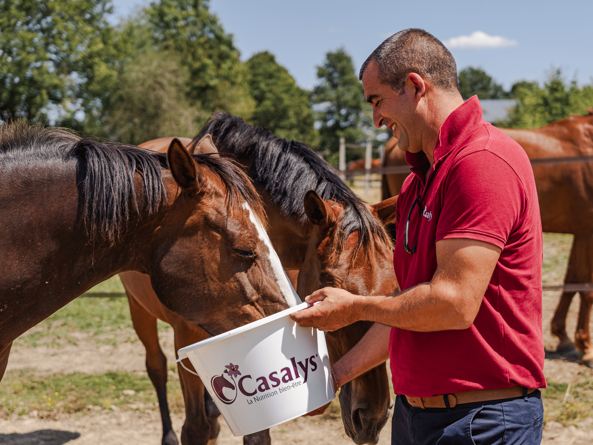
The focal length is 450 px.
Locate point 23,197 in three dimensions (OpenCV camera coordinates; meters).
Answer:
(-0.85, -0.08, 1.38)

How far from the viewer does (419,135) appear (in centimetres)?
134

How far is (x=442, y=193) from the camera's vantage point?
1206mm

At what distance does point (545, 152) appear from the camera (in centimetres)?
489

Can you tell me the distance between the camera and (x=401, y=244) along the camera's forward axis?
1469mm

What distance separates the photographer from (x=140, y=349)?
4896 mm

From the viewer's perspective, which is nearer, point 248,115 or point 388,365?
point 388,365

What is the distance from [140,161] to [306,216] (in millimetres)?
910

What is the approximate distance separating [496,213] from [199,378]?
198cm

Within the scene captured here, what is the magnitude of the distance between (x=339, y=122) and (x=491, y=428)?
49.1 meters

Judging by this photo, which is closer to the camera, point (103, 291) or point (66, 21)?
point (103, 291)

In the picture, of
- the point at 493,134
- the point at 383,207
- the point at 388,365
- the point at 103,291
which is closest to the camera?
the point at 493,134

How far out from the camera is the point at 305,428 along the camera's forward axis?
3.34 m

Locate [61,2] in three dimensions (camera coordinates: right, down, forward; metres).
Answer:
(-10.77, -10.08, 20.20)

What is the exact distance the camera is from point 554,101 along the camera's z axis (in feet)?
63.5

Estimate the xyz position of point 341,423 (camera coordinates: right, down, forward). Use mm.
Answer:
(343, 1529, 3427)

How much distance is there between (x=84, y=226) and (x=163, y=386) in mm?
2357

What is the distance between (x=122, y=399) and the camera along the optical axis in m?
3.75

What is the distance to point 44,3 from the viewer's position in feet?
65.1

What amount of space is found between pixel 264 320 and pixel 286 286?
237mm

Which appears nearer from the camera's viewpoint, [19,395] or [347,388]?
[347,388]

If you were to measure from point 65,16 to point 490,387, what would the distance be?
80.0 feet

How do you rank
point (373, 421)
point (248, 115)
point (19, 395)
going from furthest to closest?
1. point (248, 115)
2. point (19, 395)
3. point (373, 421)
